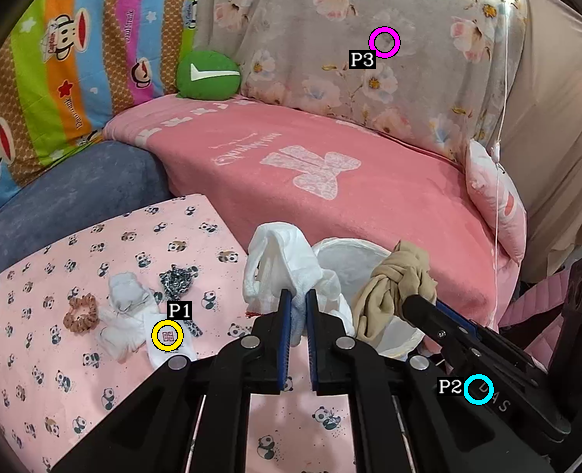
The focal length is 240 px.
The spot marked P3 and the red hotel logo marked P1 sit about 1103 mm from each other.
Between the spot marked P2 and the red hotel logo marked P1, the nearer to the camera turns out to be the spot marked P2.
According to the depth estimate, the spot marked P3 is 648 mm from the camera.
